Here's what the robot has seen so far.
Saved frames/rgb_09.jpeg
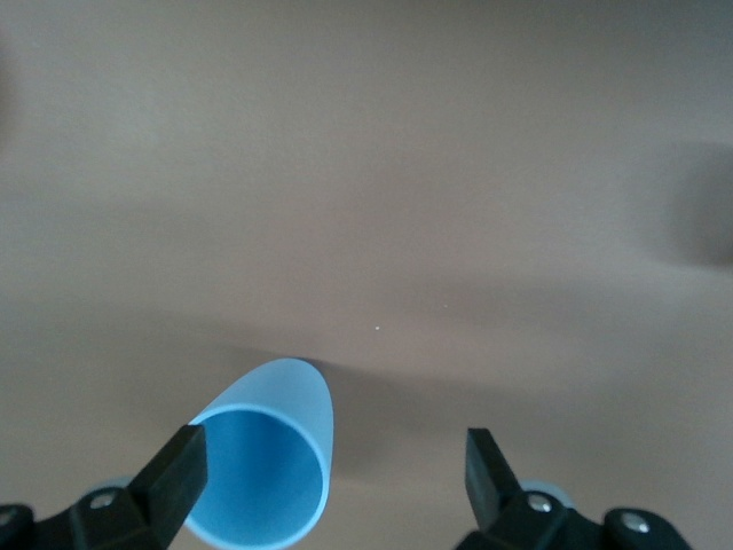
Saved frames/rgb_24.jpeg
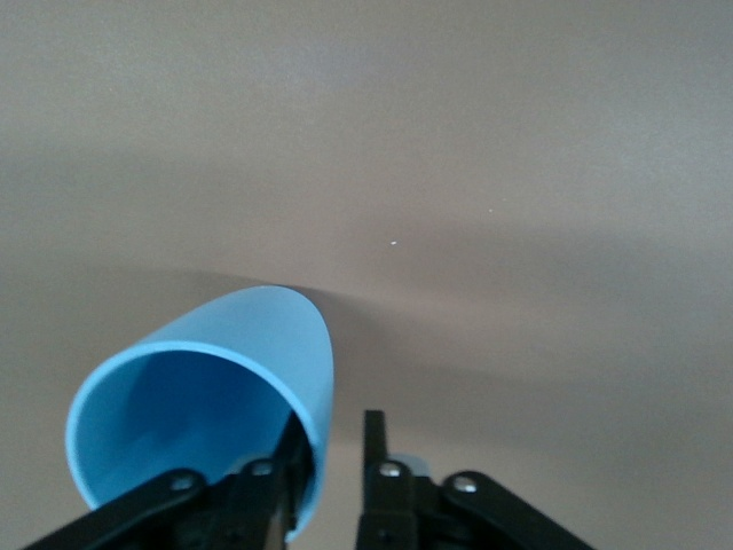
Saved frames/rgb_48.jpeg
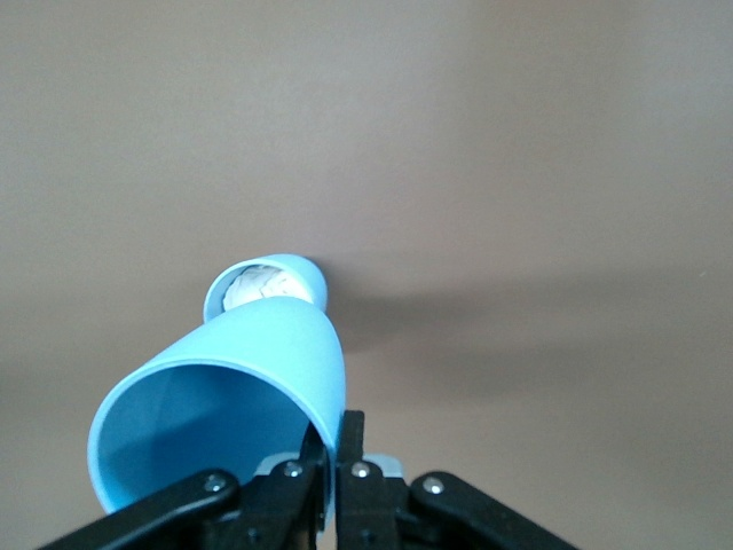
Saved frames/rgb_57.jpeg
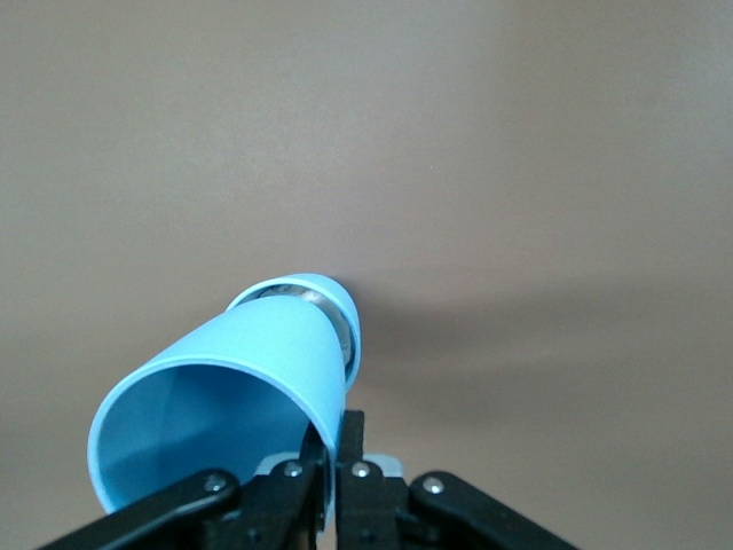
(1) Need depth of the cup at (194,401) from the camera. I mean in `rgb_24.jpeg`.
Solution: 19.3 cm
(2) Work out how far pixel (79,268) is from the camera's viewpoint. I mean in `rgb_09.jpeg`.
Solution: 30.4 cm
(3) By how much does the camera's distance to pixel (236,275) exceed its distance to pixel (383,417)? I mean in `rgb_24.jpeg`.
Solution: 7.8 cm
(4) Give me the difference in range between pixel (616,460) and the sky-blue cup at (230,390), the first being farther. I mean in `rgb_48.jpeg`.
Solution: 20.0 cm
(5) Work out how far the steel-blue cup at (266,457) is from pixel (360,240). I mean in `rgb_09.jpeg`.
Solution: 15.3 cm
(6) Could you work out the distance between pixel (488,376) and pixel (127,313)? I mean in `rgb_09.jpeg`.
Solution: 25.6 cm
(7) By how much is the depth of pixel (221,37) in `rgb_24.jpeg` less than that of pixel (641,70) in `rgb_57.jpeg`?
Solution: 11.2 cm
